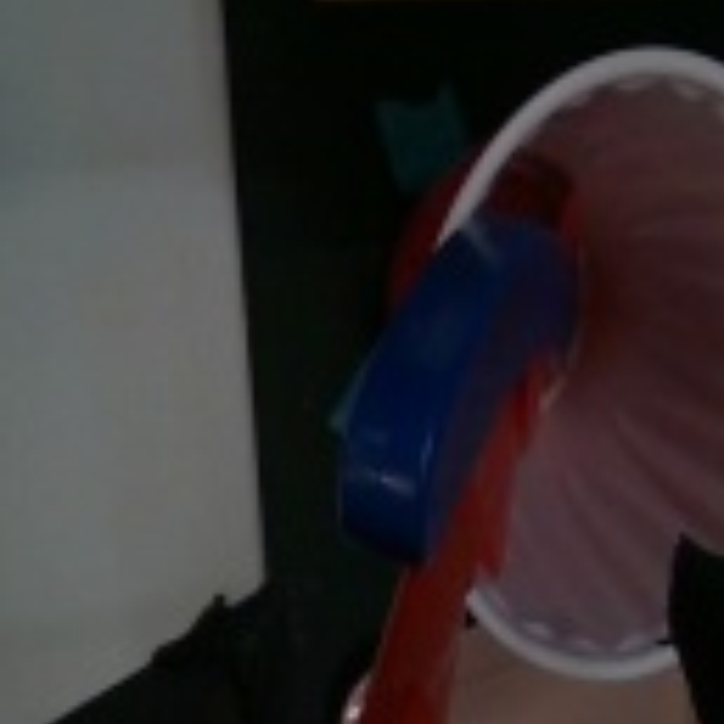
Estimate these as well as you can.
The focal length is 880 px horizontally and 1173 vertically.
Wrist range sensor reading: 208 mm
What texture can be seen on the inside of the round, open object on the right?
Its inside has ridges or folds running inward from the rim.
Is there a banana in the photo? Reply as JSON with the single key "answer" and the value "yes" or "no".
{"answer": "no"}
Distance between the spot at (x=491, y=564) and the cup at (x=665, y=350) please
0.089 m.
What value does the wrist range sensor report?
The wrist range sensor reports 208 mm.
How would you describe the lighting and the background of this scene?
The scene is dimly lit, with a mostly black background beside a pale grey-white area on the left.
